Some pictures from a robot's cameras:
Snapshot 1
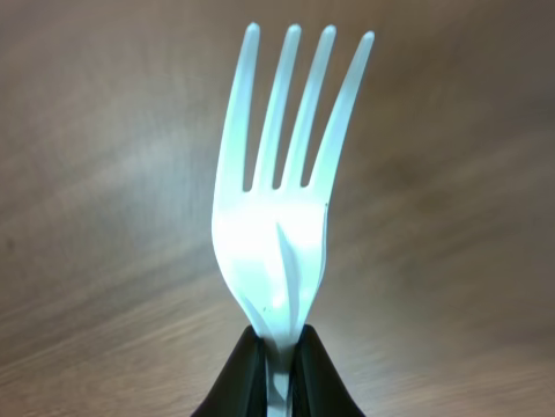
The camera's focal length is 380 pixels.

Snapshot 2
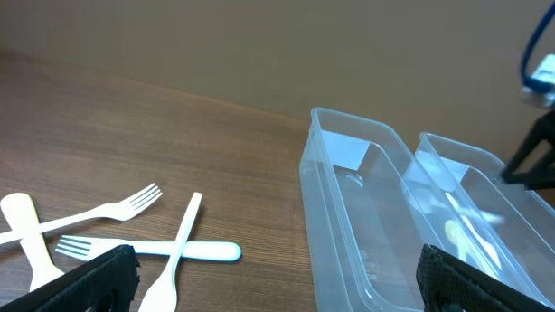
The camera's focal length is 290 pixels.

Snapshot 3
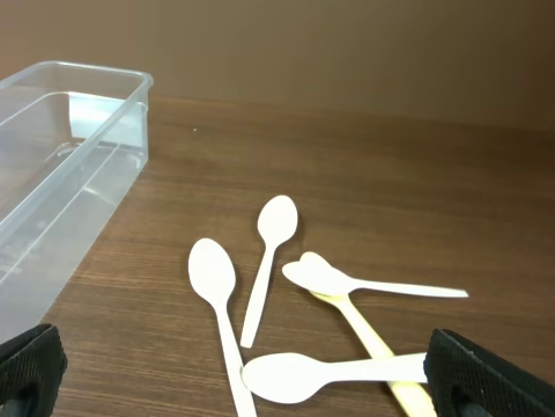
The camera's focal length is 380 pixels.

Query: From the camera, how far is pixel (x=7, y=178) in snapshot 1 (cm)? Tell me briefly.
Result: Roughly 19.4 centimetres.
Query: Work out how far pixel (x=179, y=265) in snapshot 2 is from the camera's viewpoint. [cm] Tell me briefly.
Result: I'd say 27.3 centimetres.
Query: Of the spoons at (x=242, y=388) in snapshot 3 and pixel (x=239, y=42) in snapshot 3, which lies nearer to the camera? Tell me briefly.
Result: The spoons at (x=242, y=388) in snapshot 3, I think.
